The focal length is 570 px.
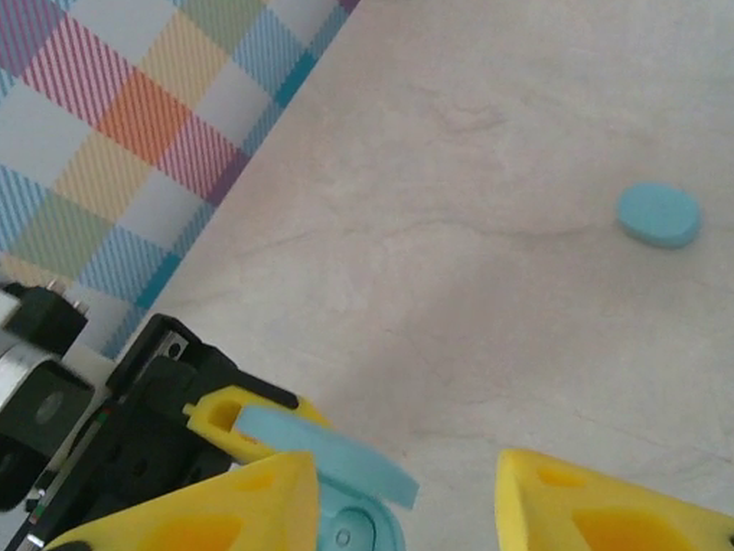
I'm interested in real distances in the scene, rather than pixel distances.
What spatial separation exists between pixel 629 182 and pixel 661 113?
2.75 inches

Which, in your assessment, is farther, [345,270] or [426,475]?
[345,270]

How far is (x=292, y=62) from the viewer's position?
813 mm

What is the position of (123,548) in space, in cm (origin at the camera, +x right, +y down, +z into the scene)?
(-2.7, 3.0, 6.4)

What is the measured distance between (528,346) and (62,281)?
574 millimetres

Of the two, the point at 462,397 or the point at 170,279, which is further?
the point at 170,279

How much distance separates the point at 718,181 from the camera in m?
0.418

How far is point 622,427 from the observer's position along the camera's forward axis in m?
0.391

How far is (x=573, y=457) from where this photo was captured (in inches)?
15.82

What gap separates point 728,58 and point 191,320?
2.017ft

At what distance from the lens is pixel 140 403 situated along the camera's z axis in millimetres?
209

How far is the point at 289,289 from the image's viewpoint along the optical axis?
626 mm

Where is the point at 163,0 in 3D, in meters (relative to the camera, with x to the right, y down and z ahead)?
(-0.238, -0.323, 0.667)

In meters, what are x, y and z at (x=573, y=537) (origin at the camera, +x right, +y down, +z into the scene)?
(0.023, 0.029, 0.062)

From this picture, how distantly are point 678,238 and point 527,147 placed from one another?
174 millimetres

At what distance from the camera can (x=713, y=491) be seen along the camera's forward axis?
34.8 cm

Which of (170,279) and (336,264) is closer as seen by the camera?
(336,264)

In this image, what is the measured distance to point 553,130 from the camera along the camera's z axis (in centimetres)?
51.9

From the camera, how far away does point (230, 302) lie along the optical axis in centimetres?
66.9

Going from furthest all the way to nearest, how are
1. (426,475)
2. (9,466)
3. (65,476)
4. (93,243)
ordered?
(93,243), (426,475), (65,476), (9,466)

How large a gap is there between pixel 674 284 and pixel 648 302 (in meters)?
0.022

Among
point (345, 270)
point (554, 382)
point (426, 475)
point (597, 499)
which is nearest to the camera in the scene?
point (597, 499)

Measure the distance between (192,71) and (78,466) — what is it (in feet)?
2.060
